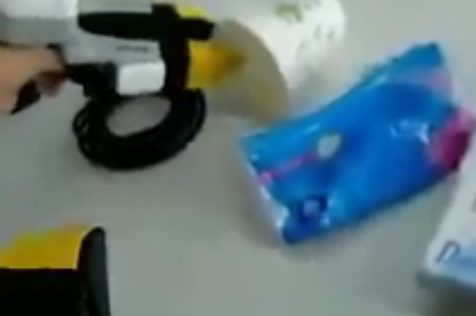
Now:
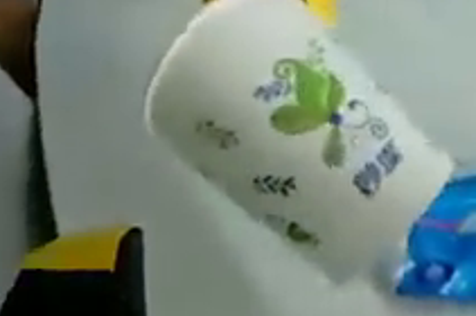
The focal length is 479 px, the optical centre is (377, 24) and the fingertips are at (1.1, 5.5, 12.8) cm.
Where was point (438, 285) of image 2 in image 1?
[319, 217]
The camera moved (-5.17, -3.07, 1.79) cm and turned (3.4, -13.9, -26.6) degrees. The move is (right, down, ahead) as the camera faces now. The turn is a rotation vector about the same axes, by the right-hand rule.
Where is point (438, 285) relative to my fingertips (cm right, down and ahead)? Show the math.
Match in image 1: (319, 217)
Lens distortion: too large to triangulate
Depth by eye ~ 21.2 cm
Right of the camera ~ 3.1 cm
Down from the camera ~ 13.0 cm
From the fingertips = (right, down, depth) - fingertips = (3.1, 13.0, 21.2) - (1.1, 5.5, 12.8) = (2.0, 7.5, 8.4) cm
Between the fingers? no
